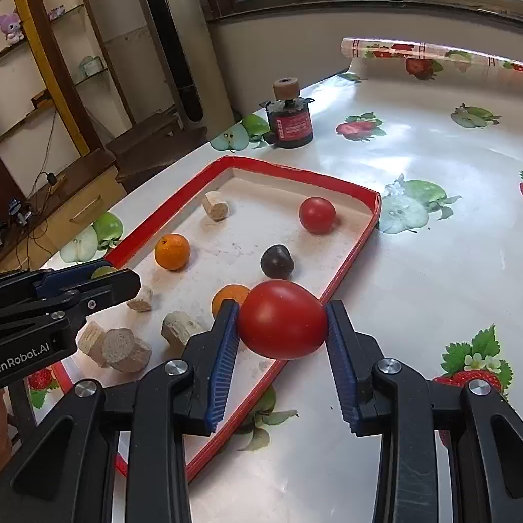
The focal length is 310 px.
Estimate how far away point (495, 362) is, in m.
0.163
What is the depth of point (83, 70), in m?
1.445
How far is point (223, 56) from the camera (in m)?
1.903
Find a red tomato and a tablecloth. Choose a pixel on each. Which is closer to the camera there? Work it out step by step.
Red tomato: at (282, 319), depth ≈ 10.5 cm
Tablecloth: at (473, 245), depth ≈ 23.6 cm
Compare the depths: 10.5 < 23.6
Answer: red tomato
